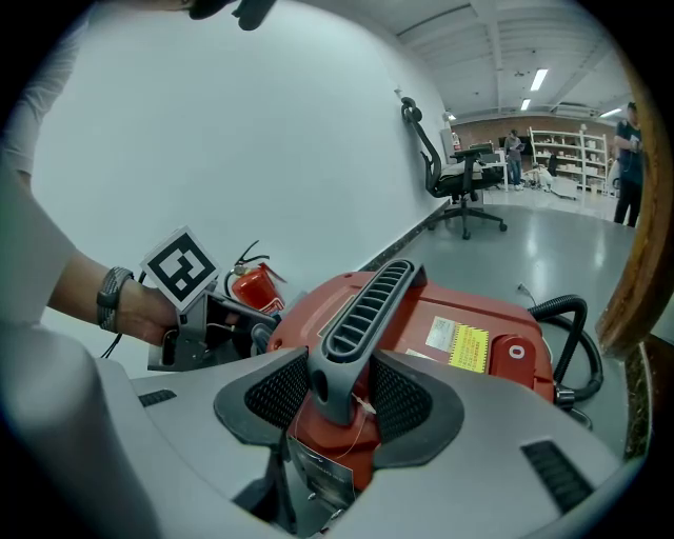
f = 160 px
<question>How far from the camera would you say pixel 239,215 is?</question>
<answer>I'd estimate 49.7 centimetres.</answer>
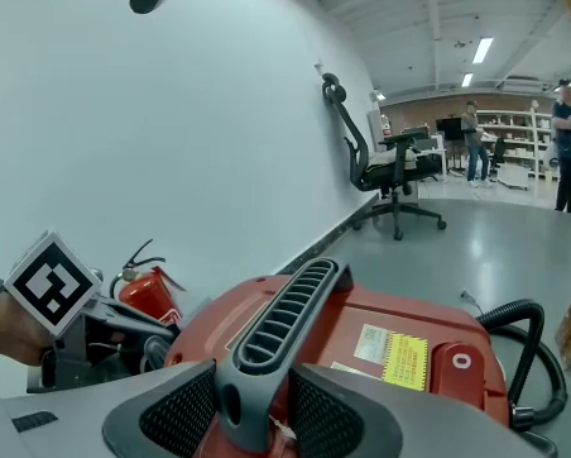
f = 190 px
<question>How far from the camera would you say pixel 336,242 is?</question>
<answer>I'd estimate 138.0 centimetres.</answer>
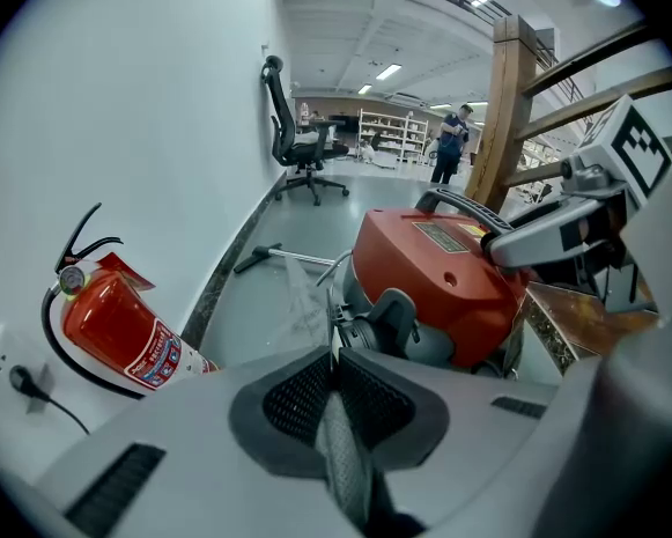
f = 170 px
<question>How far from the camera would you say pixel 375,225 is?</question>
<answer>I'd estimate 16.8 centimetres.</answer>
